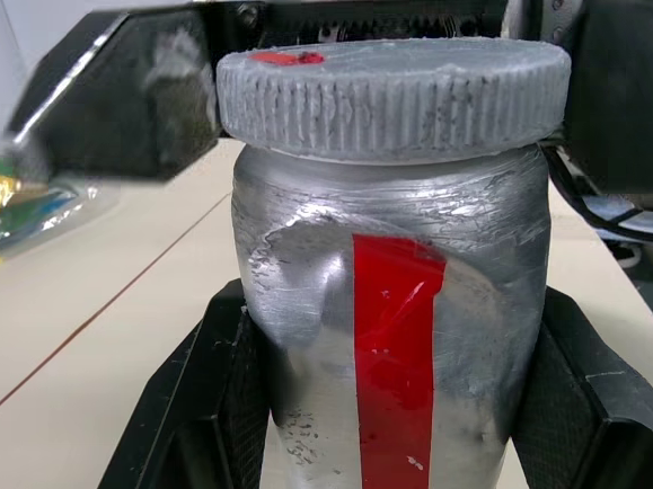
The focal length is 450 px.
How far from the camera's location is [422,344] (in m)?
0.06

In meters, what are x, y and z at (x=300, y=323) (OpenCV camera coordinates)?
(-0.004, 0.012, 0.065)

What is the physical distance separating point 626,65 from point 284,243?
0.05 m

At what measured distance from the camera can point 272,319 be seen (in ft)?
0.22

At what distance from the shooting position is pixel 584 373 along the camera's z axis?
0.06m

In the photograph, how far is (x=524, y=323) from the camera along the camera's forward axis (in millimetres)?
65

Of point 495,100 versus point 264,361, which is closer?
point 495,100

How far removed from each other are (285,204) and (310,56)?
20mm

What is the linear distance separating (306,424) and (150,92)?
0.06m

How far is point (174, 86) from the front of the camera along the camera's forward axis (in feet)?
0.22

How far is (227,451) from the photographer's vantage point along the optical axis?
62 mm

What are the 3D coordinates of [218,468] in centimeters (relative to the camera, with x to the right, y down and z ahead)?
(-1.5, 3.2, 6.2)

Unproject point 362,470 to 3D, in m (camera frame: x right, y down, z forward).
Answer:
(0.006, 0.038, 0.073)

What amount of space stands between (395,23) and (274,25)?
0.02 meters

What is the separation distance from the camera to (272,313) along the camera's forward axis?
0.07 metres

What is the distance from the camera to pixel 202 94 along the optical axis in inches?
2.78

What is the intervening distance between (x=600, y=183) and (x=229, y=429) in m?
0.06

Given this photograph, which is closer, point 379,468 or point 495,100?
point 495,100

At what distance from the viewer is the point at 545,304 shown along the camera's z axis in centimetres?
7.3

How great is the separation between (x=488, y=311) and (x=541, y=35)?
0.07m
